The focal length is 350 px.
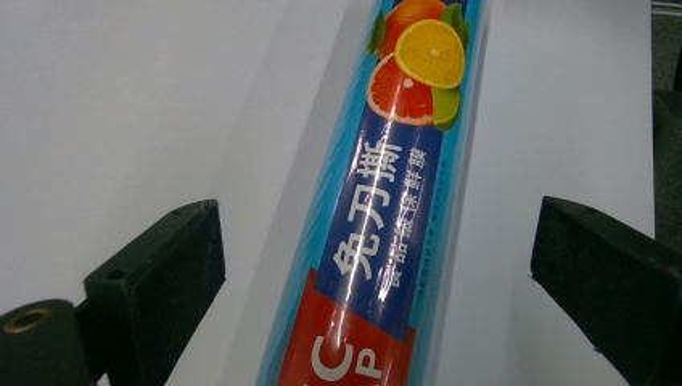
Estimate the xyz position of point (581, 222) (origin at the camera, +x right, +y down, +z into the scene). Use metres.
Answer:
(0.056, 0.007, 0.080)

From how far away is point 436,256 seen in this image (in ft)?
0.405

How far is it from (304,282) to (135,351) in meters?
0.063

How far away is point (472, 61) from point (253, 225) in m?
0.131

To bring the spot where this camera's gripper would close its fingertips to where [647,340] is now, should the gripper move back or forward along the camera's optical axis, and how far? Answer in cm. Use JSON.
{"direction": "back", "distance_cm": 4.7}

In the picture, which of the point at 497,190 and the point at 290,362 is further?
the point at 497,190

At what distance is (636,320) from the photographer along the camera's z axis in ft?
0.224

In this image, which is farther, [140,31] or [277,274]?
[140,31]

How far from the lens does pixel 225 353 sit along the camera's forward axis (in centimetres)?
16.4

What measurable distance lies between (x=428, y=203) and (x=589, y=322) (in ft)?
0.188

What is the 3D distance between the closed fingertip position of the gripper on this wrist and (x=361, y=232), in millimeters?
8

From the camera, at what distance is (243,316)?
16.9 centimetres

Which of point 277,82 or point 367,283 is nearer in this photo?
point 367,283

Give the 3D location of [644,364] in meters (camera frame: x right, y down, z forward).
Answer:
(0.059, 0.033, 0.067)

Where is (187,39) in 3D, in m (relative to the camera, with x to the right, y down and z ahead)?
(-0.105, -0.105, 0.236)

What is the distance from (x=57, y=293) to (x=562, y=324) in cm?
25.0

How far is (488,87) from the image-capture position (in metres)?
0.199

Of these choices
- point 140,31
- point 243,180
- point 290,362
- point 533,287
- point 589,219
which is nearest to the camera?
point 589,219

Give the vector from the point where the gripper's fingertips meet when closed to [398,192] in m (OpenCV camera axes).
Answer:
(0.010, -0.008, 0.008)

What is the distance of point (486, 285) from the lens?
162 mm

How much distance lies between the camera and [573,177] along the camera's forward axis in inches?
6.91

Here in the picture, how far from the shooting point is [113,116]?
0.220 m

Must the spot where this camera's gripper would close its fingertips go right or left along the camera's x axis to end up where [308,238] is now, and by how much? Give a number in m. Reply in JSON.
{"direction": "left", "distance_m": 0.022}

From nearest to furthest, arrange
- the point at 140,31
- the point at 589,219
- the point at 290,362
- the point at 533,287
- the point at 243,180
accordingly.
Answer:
the point at 589,219 < the point at 290,362 < the point at 533,287 < the point at 243,180 < the point at 140,31

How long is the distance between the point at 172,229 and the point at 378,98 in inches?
3.56

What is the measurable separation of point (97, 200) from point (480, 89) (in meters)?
0.229

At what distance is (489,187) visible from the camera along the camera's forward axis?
178mm
